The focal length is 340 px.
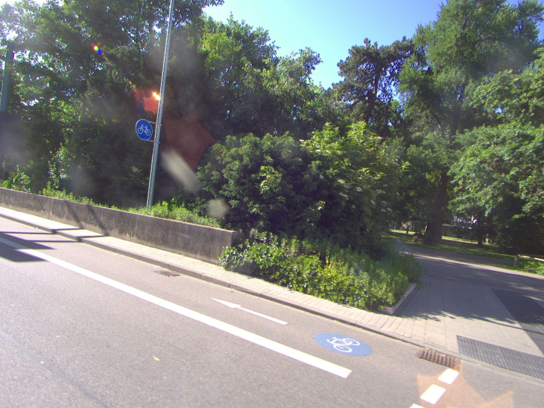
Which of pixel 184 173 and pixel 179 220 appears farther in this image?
pixel 184 173

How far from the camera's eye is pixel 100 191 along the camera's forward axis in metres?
13.5

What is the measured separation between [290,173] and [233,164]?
1481 millimetres

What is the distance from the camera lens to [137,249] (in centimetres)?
879

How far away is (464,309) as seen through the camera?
7263mm

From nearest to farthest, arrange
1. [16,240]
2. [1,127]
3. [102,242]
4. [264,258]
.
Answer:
1. [264,258]
2. [16,240]
3. [102,242]
4. [1,127]

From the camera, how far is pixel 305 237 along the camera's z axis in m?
8.13

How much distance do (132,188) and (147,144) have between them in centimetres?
161

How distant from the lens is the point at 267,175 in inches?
312

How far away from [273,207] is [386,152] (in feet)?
14.2

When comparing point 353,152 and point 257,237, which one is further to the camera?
point 353,152

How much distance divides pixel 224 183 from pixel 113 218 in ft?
12.5

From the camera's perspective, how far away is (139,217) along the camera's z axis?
31.6 ft

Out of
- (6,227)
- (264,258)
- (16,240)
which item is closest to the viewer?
(264,258)

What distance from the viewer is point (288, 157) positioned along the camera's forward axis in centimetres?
875

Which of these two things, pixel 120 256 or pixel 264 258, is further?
pixel 120 256

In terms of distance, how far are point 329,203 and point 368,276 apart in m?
2.38

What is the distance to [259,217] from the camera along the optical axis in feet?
28.2

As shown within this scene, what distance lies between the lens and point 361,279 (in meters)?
6.76

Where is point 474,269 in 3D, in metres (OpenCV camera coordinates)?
(9.11, 2.83, 15.48)

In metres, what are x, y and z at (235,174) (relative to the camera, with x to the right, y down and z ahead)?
(-0.94, -0.72, 8.64)

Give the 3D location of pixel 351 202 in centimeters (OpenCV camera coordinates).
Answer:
(221, -3, 946)

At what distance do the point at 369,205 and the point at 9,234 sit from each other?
31.6 feet
